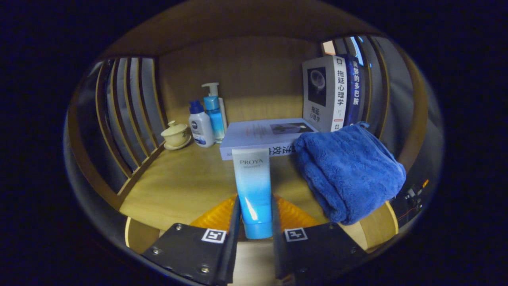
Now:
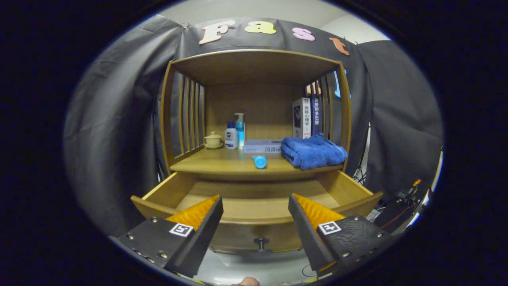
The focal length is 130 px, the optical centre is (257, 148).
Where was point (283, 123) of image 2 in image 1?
[287, 93]
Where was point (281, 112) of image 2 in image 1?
[284, 75]
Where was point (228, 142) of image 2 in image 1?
[197, 137]
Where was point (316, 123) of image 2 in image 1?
[354, 102]
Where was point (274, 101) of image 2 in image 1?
[271, 57]
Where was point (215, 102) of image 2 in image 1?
[173, 73]
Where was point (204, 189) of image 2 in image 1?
hidden
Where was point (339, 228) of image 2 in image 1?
on the gripper
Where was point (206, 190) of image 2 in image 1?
hidden
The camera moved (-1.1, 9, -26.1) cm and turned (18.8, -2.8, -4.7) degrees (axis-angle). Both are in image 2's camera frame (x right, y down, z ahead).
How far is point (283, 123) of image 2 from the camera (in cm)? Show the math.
In image 1: (287, 93)
Lens distortion: too large to triangulate
Estimated depth ≈ 65.9 cm
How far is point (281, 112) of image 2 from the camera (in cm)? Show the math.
In image 1: (284, 75)
Lens distortion: too large to triangulate
Estimated depth ≈ 64.7 cm
